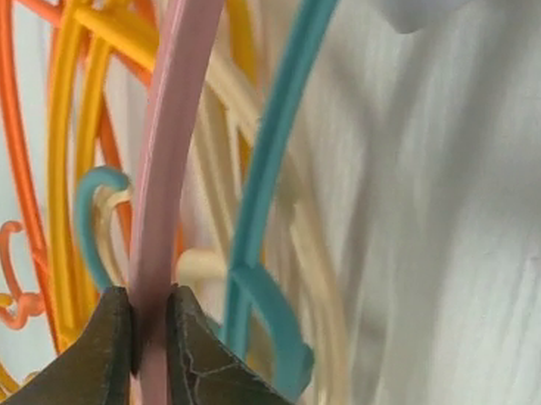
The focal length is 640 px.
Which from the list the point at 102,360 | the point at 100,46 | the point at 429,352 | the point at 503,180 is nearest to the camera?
the point at 102,360

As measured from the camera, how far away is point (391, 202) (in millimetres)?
175

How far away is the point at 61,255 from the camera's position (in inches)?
9.69

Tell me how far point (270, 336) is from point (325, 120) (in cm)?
6.2

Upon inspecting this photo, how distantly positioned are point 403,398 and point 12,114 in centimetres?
20.9

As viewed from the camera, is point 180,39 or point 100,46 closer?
point 180,39

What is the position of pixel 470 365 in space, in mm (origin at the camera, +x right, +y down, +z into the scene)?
(49, 41, 169)

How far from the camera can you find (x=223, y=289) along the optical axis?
7.50 inches

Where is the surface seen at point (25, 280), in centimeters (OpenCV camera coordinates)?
(-15.7, 5.0, 38.8)

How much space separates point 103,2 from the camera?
0.207m

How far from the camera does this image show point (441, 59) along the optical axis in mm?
154

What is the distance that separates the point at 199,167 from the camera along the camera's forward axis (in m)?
0.179

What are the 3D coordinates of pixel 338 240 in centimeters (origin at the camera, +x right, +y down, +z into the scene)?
(1.9, 1.1, 19.2)

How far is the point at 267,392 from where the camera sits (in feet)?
0.281

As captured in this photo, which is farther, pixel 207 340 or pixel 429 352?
pixel 429 352

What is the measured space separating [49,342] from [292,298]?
0.272 meters

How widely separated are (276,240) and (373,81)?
0.057 m

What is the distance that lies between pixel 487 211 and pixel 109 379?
10.1 centimetres

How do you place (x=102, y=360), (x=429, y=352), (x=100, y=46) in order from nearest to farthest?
(x=102, y=360) < (x=429, y=352) < (x=100, y=46)

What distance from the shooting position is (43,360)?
43.0 centimetres

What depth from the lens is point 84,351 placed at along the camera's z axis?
0.096 m

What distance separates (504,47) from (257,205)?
63mm

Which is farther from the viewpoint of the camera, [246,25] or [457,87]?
[246,25]
